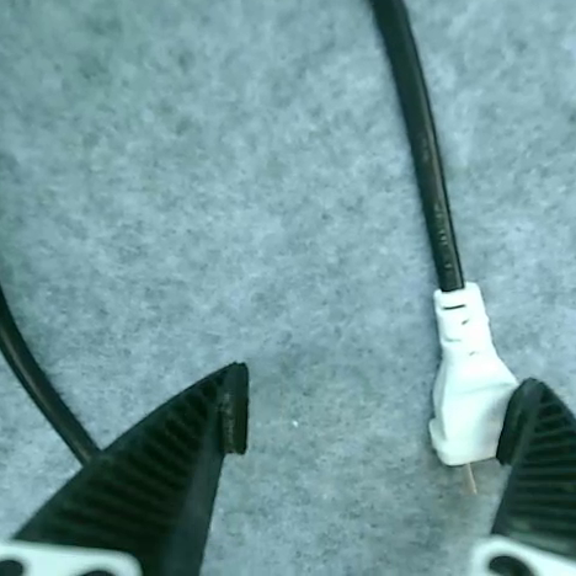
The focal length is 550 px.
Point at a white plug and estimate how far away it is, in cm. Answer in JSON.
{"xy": [468, 385], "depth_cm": 12.3}
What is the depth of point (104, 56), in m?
0.109
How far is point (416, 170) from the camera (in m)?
0.114
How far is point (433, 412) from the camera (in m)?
0.137
